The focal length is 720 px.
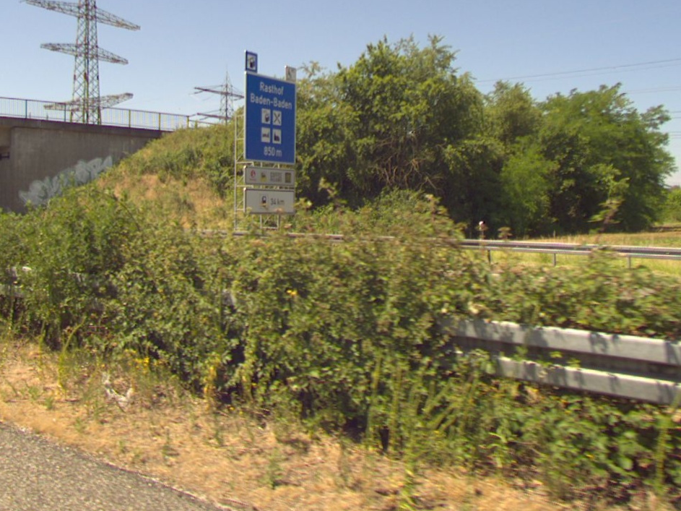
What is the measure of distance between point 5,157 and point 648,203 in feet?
178

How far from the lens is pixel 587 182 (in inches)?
2455

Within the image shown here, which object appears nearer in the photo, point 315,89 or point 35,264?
point 35,264

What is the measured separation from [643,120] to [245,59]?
51002mm

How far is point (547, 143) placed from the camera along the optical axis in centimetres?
6102

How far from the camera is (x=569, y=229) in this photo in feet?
203

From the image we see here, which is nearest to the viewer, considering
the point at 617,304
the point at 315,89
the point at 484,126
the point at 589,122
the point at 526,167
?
the point at 617,304

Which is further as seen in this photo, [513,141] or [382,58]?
[513,141]

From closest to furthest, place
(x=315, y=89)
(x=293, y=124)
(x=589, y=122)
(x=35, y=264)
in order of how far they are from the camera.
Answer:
(x=35, y=264), (x=293, y=124), (x=315, y=89), (x=589, y=122)

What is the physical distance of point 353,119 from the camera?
43.0m

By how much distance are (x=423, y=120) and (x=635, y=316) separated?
42.5m

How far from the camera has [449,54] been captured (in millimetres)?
47467

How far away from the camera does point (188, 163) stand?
46.0 metres

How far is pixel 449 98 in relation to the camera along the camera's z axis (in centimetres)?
4687

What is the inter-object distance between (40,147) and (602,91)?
5160cm

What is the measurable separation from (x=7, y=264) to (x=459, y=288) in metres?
4.60

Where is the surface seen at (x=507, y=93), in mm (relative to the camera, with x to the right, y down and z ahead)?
(12422, -11890, 55949)

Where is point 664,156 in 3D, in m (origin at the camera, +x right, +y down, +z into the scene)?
(32.43, -9.98, 78.16)

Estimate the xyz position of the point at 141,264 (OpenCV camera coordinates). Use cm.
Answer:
(-176, 9, 625)

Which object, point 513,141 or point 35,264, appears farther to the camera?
point 513,141

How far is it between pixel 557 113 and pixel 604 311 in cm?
6783

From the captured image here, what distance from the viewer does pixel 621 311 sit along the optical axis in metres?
3.83

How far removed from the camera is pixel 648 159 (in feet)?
223
